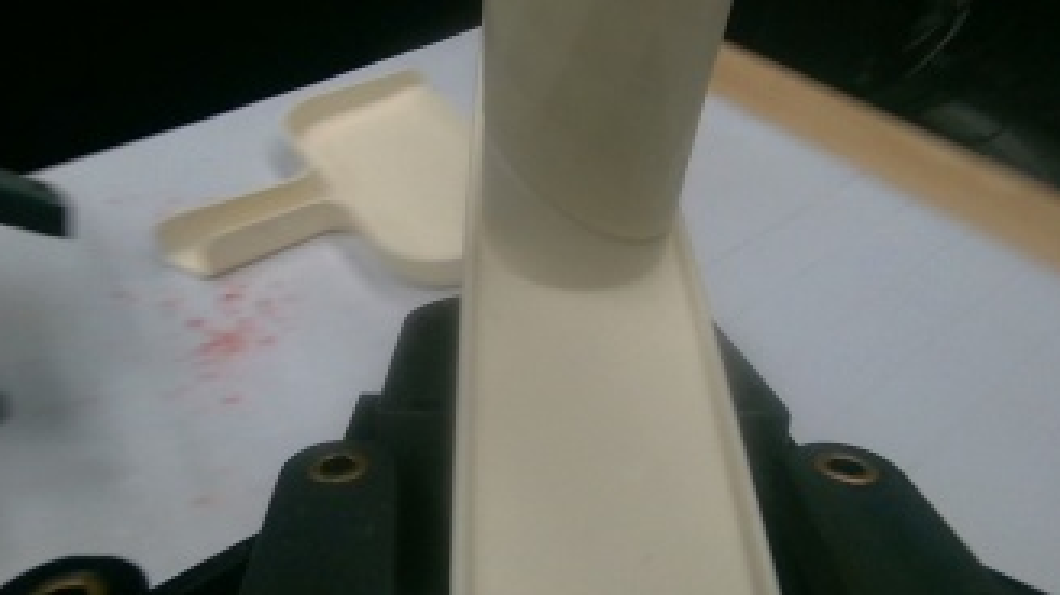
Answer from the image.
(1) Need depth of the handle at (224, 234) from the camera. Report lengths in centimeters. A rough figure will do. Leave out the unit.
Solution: 32
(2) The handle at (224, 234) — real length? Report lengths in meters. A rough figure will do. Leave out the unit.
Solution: 0.08
